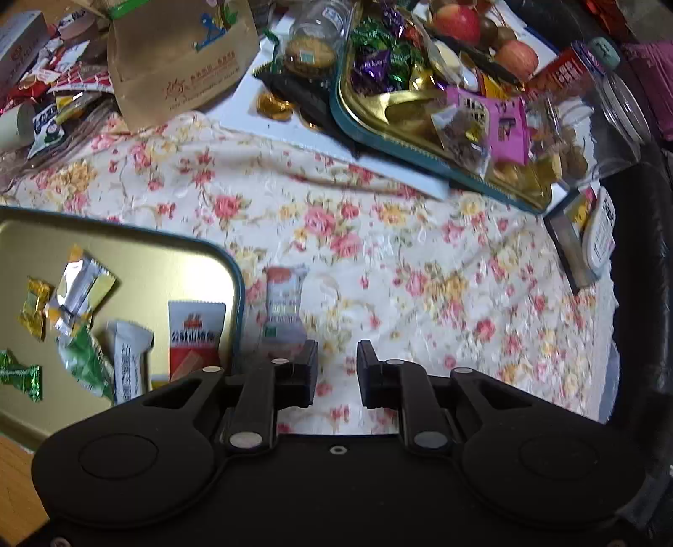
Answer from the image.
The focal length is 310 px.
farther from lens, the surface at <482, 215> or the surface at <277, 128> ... the surface at <482, 215>
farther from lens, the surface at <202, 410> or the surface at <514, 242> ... the surface at <514, 242>
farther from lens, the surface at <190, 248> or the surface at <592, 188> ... the surface at <592, 188>
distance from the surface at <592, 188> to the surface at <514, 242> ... 22.9 centimetres
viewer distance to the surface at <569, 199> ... 35.4 centimetres
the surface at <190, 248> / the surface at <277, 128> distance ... 12.5 centimetres
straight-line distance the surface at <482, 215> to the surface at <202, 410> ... 30.3 centimetres
